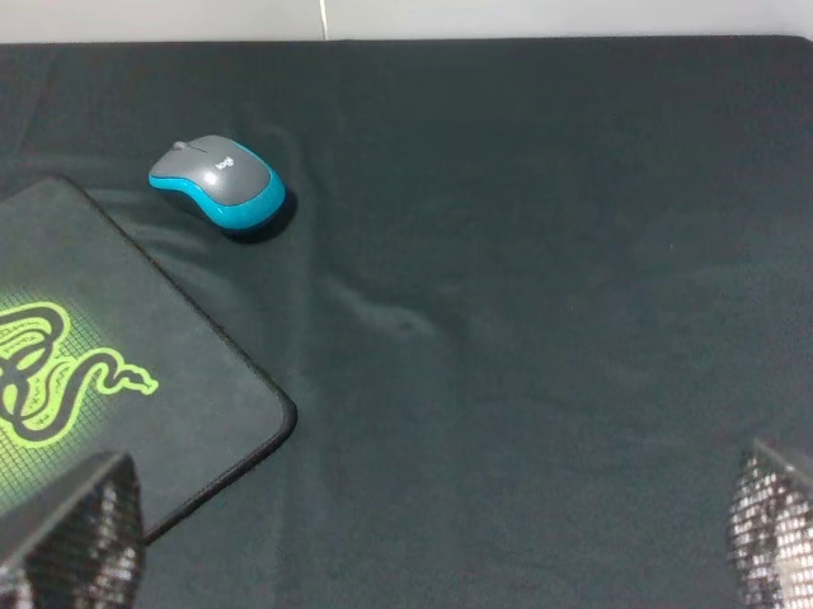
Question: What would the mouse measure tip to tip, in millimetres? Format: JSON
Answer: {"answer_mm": 80}

